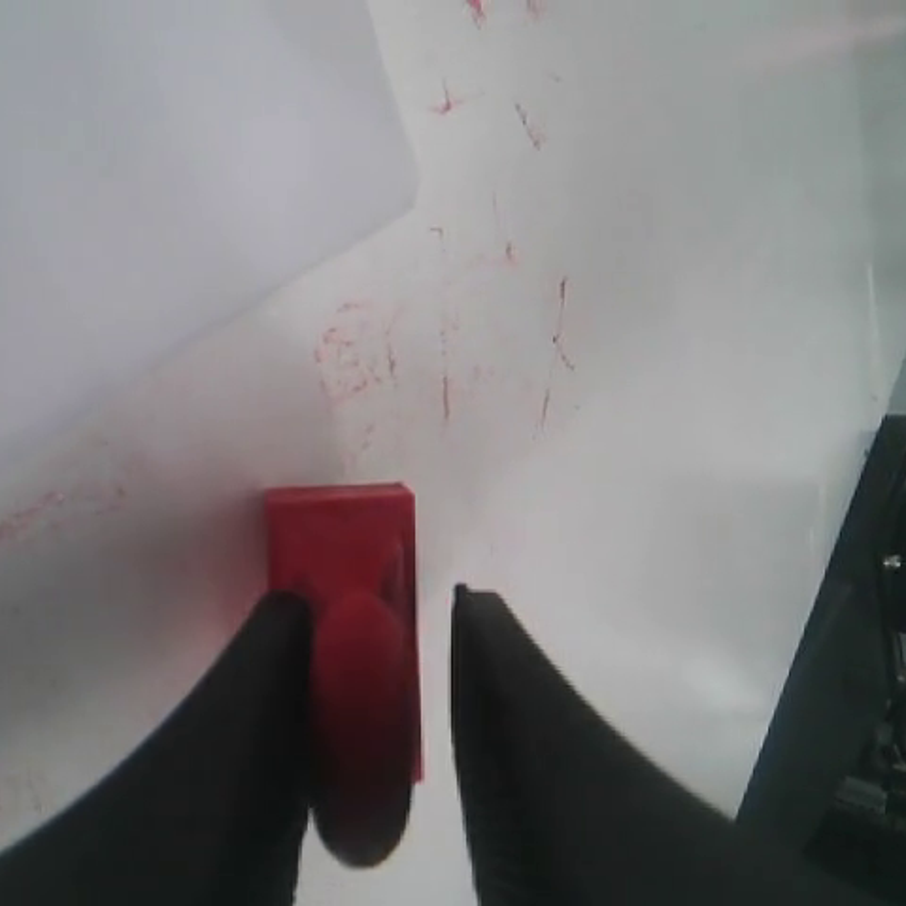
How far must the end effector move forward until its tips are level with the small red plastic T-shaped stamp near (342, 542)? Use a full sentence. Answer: The forward offset of the small red plastic T-shaped stamp near (342, 542) from the gripper's fingertips along the gripper's pointing direction is 0.4 inches.
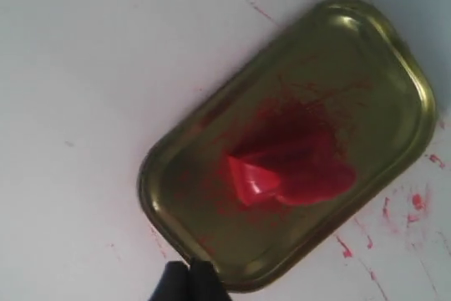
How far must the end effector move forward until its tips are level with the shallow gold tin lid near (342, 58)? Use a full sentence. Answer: The forward offset of the shallow gold tin lid near (342, 58) from the gripper's fingertips along the gripper's pointing direction is 3.8 inches.
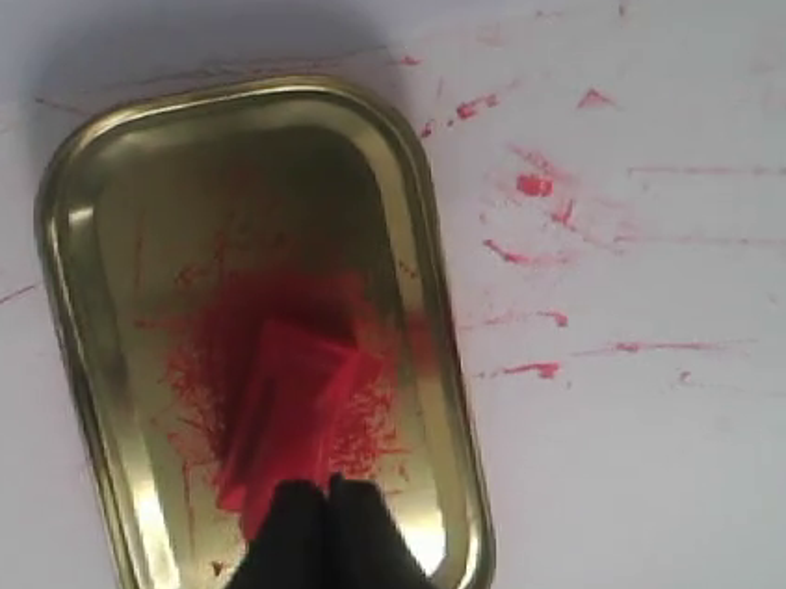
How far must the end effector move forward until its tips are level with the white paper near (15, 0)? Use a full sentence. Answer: The forward offset of the white paper near (15, 0) from the gripper's fingertips along the gripper's pointing direction is 4.3 inches.
